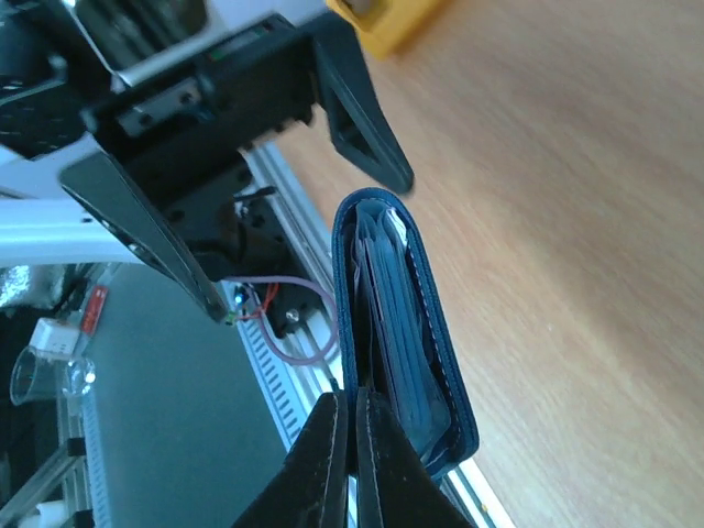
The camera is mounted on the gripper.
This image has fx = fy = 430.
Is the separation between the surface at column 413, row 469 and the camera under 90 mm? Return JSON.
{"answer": true}

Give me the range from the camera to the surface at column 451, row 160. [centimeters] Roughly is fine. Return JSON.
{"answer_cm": 43}

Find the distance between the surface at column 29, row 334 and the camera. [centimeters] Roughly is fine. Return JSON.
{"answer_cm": 84}

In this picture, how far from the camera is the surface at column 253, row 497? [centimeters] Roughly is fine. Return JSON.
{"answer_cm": 46}

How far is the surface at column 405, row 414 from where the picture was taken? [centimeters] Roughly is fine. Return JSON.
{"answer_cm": 10}

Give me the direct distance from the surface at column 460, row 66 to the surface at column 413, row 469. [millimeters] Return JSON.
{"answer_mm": 463}

